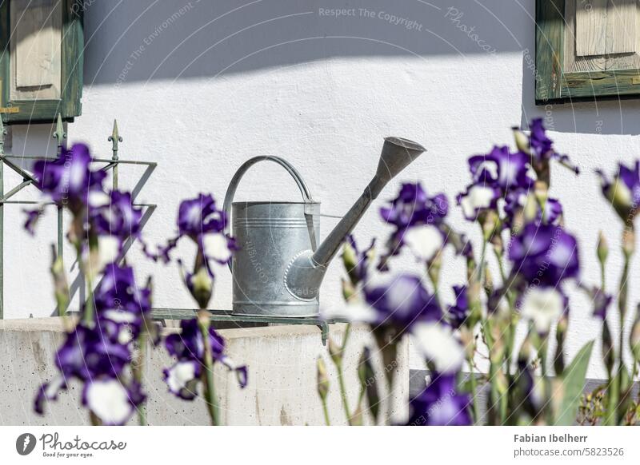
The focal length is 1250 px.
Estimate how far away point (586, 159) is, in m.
3.962
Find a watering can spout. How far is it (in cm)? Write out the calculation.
Position in the image: (328, 249)
Edge pixels: (293, 292), (410, 141)
Size in the image = √((410 − 293)² + (292 − 141)²) = 191 px
Real size ≈ 46.3 cm
Depth = focal length × real size ÷ size in the image = 1250 × 46.3 ÷ 191 = 303.0 cm
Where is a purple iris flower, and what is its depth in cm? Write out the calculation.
Position in the image: (66, 180)
Edge pixels: (25, 228), (90, 154)
Size in the image = √((90 − 25)² + (228 − 154)²) = 98 px
Real size ≈ 12.7 cm
Depth = focal length × real size ÷ size in the image = 1250 × 12.7 ÷ 98 = 162.0 cm
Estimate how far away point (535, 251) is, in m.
1.471
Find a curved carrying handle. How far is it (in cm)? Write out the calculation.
Position in the image: (245, 169)
Edge pixels: (225, 196), (297, 170)
Size in the image = √((297 − 225)² + (196 − 170)²) = 77 px
Real size ≈ 19.9 cm
Depth = focal length × real size ÷ size in the image = 1250 × 19.9 ÷ 77 = 323.1 cm
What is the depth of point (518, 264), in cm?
147.0
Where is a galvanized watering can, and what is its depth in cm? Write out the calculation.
Position in the image: (294, 240)
Edge pixels: (234, 299), (405, 139)
Size in the image = √((405 − 234)² + (299 − 139)²) = 234 px
Real size ≈ 60.6 cm
Depth = focal length × real size ÷ size in the image = 1250 × 60.6 ÷ 234 = 323.7 cm
